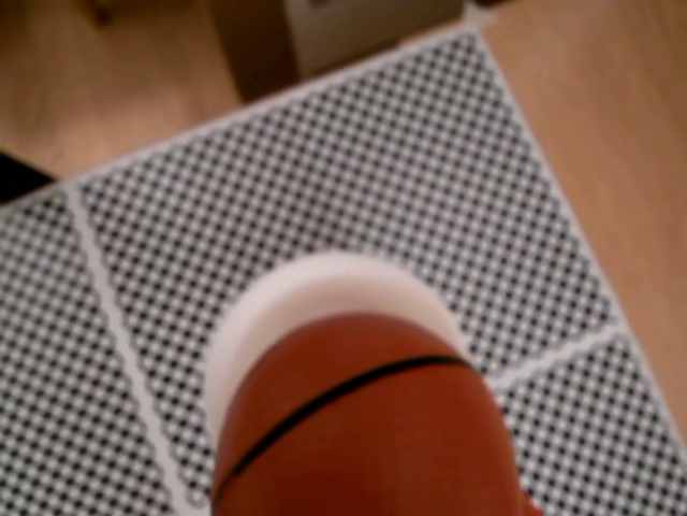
camera depth of the pale box seen at column 365, row 27 (m): 0.358
measured distance point column 550, row 382 to the pale box seen at column 365, row 27 (m): 0.342
point column 158, row 493 range from camera (m): 0.212
